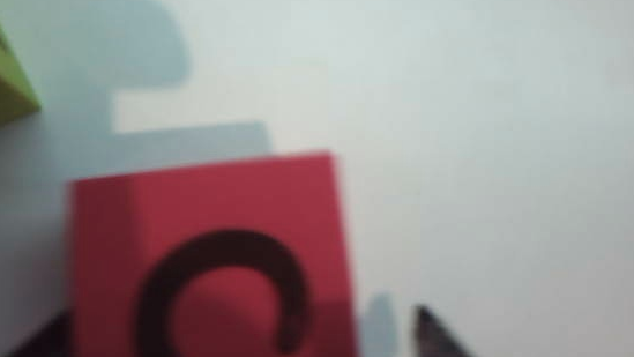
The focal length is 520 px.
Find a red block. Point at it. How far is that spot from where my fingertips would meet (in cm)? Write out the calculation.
Where the fingertips would meet: at (249, 323), depth ≈ 9.5 cm
Red block: at (213, 280), depth ≈ 9.2 cm
Ahead = object depth − fingertip depth = 9.2 − 9.5 = -0.3 cm
Right of the fingertips ≈ -0.6 cm
Down from the fingertips ≈ -0.9 cm
Total distance = √(ahead² + right² + down²) = √((-0.3)² + (-0.6)² + (-0.9)²) = 1.1 cm
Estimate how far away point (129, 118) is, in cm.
14.5
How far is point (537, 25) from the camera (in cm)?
19.1
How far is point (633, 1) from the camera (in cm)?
20.6
